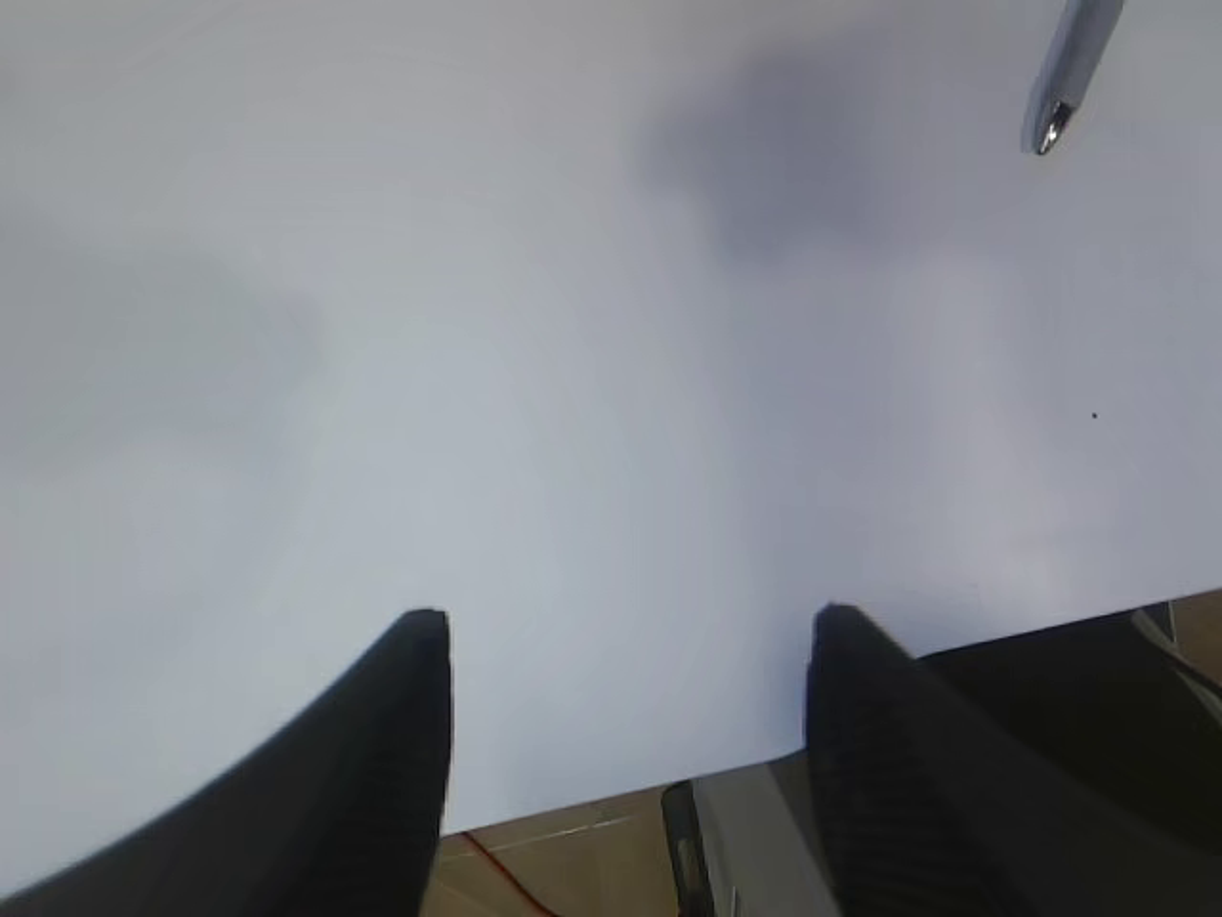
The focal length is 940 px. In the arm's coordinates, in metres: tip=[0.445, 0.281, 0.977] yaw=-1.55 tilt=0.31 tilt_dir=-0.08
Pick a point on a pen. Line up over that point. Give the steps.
Pen: pixel (1072, 58)
Going straight down, the gripper lands at: (601, 485)
Error right in the image ≈ 0.153 m
Error up in the image ≈ 0.144 m
Image right, in the arm's axes = (cos(yaw), sin(yaw)) = (cos(-1.55), sin(-1.55)) = (0.021, -1.000)
Image up, in the arm's axes = (-sin(yaw), cos(yaw)) = (1.000, 0.021)
Move = error right * image right + error up * image up = 0.153 * (0.021, -1.000) + 0.144 * (1.000, 0.021) = (0.147, -0.150) m
New position = tip + move = (0.445, 0.281) + (0.147, -0.150) = (0.592, 0.131) m
Length of the move = sqrt(0.147^2 + (-0.150)^2) = 0.210 m
Lined up to begin with (within 0.02 m)? 0.210 >= 0.02, so no
